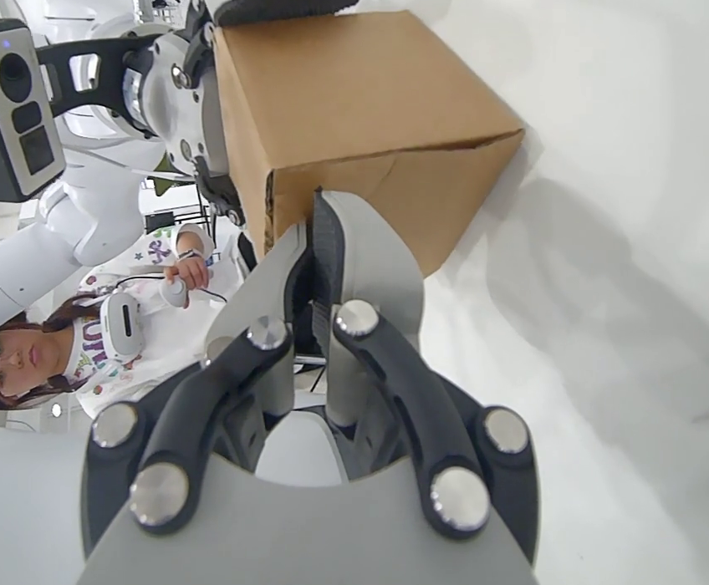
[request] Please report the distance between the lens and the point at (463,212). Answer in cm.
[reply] 14.8
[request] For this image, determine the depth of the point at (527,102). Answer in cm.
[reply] 11.5
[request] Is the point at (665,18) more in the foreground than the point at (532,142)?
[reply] Yes
